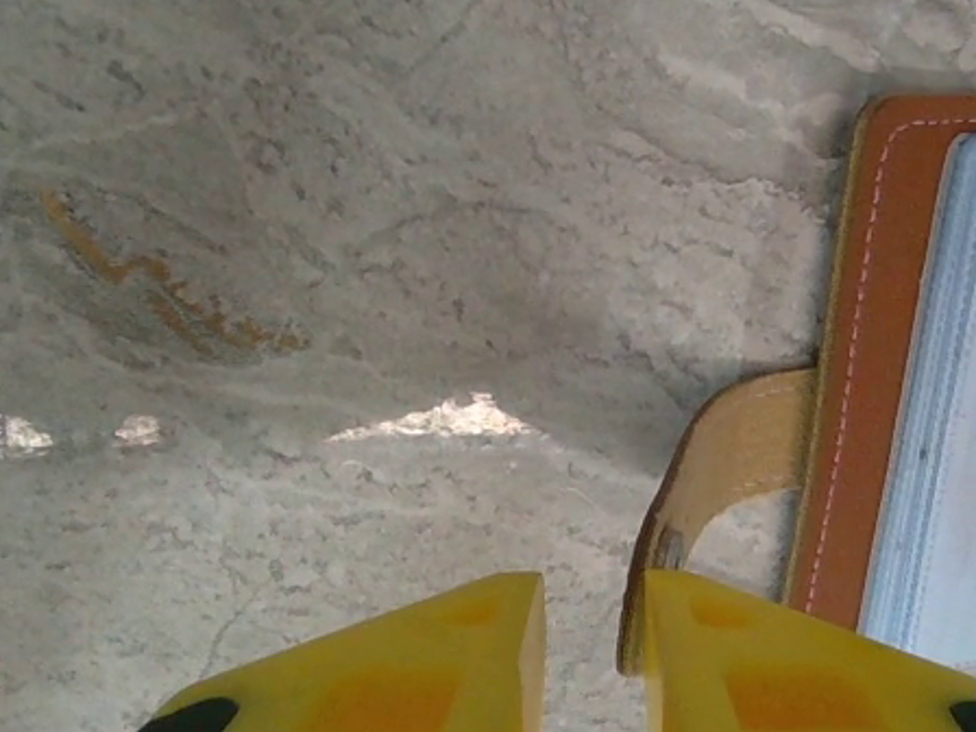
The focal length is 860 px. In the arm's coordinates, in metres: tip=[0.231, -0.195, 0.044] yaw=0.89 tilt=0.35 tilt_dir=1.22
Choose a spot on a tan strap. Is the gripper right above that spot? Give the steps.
Tan strap: pixel (741, 447)
Going straight down, the gripper lands at: (518, 469)
Gap right in the picture ~ 0.035 m
Gap up in the picture ~ -0.002 m
Picture right, in the arm's axes = (cos(yaw), sin(yaw)) = (cos(0.89), sin(0.89)) = (0.629, 0.777)
Picture up, in the arm's axes = (-sin(yaw), cos(yaw)) = (-0.777, 0.629)
Move = gap right * picture right + gap up * picture up = 0.035 * (0.629, 0.777) + (-0.002) * (-0.777, 0.629) = (0.024, 0.026) m
New position = tip + move = (0.231, -0.195) + (0.024, 0.026) = (0.255, -0.169) m
Distance to move = sqrt(0.024**2 + 0.026**2) = 0.035 m
Lined up (within 0.02 m)? 0.035 >= 0.02, so no
